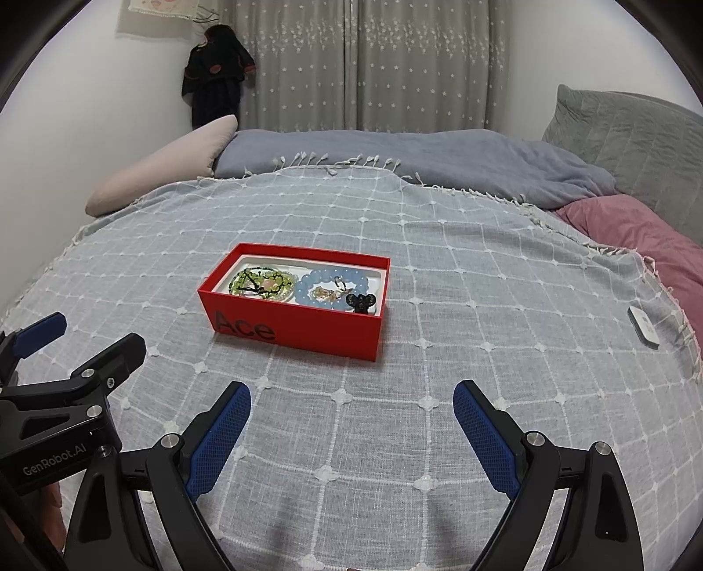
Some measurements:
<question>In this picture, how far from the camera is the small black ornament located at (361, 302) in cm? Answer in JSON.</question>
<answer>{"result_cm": 23.3}</answer>
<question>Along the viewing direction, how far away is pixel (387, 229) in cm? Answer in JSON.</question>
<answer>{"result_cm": 45.1}</answer>
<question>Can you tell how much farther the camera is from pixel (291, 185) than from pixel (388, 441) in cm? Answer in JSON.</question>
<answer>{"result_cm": 46.0}</answer>
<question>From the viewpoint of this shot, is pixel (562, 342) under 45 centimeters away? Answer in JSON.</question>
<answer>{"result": true}</answer>
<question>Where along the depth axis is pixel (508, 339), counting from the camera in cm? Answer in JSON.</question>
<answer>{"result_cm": 26.7}</answer>
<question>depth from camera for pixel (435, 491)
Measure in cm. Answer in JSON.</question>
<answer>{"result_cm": 15.7}</answer>
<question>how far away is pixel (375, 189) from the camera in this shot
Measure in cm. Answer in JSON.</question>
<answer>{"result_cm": 62.5}</answer>
